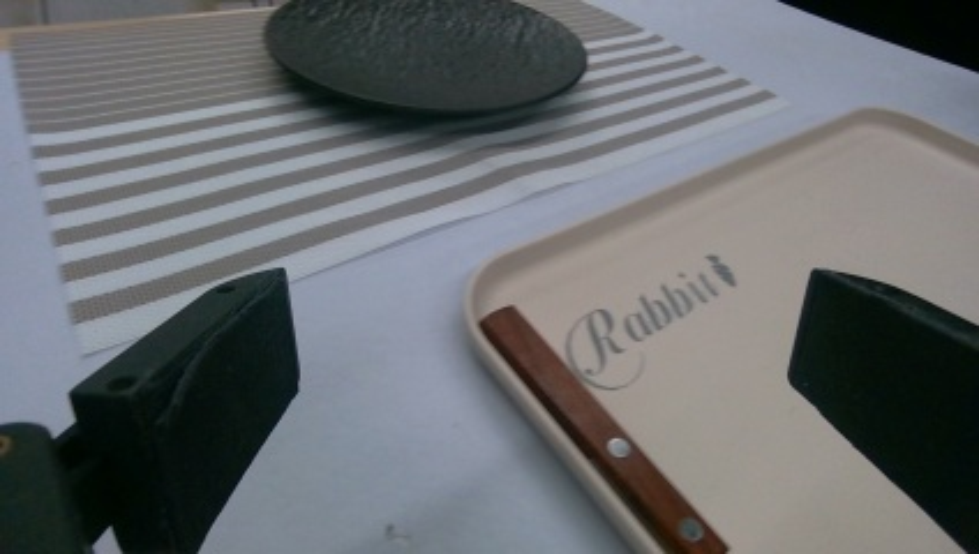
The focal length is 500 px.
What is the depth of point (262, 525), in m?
0.135
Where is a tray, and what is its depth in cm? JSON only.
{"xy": [850, 201], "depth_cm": 28.1}
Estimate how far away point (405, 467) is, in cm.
15.0
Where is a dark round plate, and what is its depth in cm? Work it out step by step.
Position in the image: (437, 56)
Edges: (273, 57), (585, 57)
Size in pixels = 585 - 273 = 312 px
Real size ≈ 19.3 cm
Depth = focal length × real size / size in pixels = 500 × 19.3 / 312 = 30.9 cm
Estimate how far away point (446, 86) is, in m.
0.309
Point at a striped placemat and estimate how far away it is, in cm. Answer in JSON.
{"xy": [218, 178], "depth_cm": 23.4}
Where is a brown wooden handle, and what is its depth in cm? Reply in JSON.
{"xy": [661, 508], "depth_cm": 13.5}
